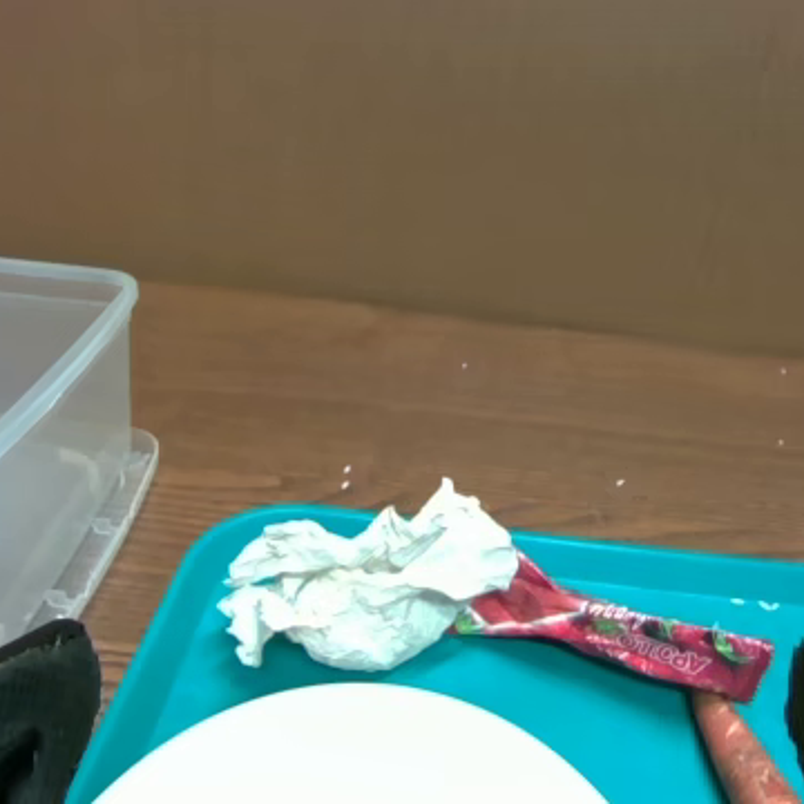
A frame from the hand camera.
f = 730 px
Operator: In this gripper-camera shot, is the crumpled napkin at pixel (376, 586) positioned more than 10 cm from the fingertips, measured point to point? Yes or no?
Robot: Yes.
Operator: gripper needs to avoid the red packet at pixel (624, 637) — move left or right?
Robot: Left.
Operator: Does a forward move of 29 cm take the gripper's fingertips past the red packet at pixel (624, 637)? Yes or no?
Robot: Yes.
